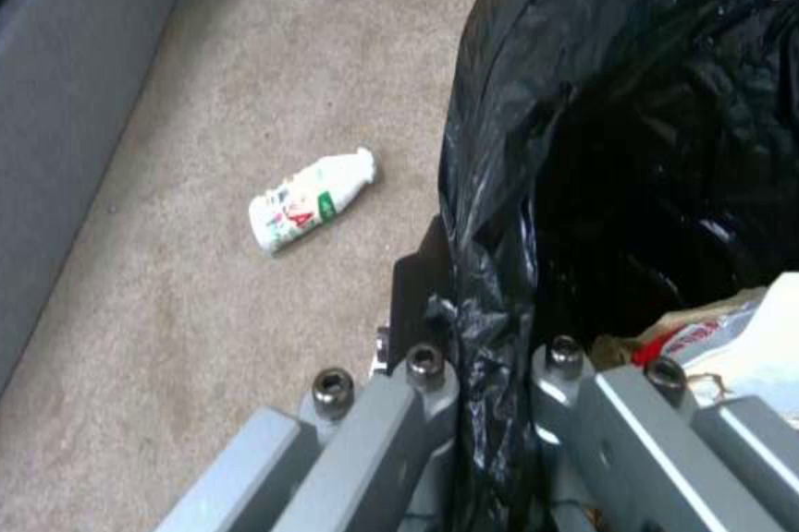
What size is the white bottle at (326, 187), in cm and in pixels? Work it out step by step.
Physical size ~ 14.5 cm
Endpoints: (254, 231), (373, 160)
Size in the image = sqrt((373 - 254)**2 + (231 - 160)**2) = 139 px
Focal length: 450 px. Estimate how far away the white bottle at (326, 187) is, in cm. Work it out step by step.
Depth = focal length * physical size / size in the image = 450 * 14.5 / 139 = 46.9 cm
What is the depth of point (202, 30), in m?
0.747
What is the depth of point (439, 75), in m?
0.604
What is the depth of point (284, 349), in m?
0.476
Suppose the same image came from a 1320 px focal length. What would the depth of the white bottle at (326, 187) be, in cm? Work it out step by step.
Depth = focal length * physical size / size in the image = 1320 * 14.5 / 139 = 137.7 cm
